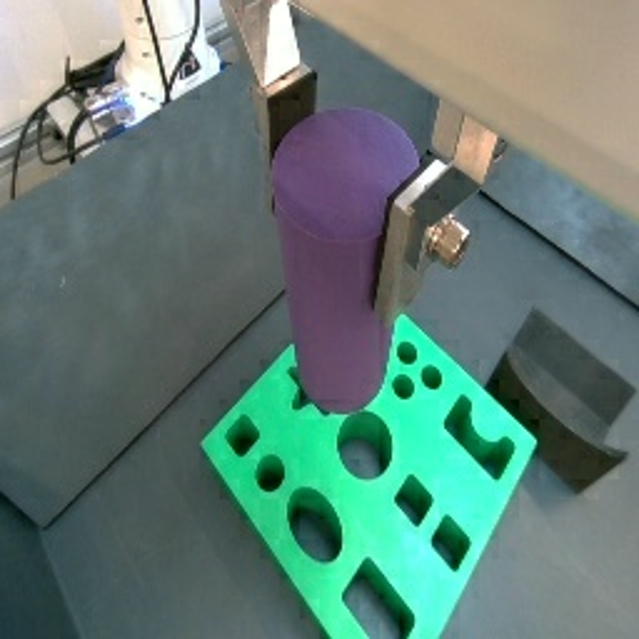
Range to the green block @ (275, 463)? Roughly 14.3 inches
Is distance camera to the surface at (283, 183) smaller than 10 inches? Yes
Estimate how far from the lens the surface at (180, 238) is. Roughly 16.6 inches
Estimate how far the surface at (111, 290) lies from the green block @ (275, 463) in the physical scene. Roughly 8.0 inches
Can you tell how far the surface at (243, 258) is from the camera? Roughly 18.3 inches
i need the depth for the surface at (600, 298) Roughly 20.0 inches
